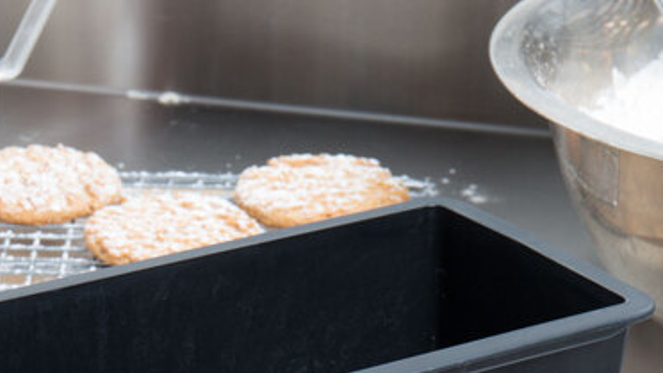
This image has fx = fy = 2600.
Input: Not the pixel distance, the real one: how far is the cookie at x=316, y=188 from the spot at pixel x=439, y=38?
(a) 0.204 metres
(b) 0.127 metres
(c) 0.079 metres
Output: b
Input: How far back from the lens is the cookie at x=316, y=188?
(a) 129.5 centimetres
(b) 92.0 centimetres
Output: b
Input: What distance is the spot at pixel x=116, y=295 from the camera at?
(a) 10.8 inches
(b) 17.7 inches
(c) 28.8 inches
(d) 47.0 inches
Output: c
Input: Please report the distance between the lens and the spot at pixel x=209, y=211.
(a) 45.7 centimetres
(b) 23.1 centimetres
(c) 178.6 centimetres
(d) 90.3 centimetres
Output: d
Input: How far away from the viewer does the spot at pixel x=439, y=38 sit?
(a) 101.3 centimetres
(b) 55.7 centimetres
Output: a
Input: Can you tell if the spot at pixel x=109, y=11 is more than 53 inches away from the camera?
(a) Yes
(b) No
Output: b
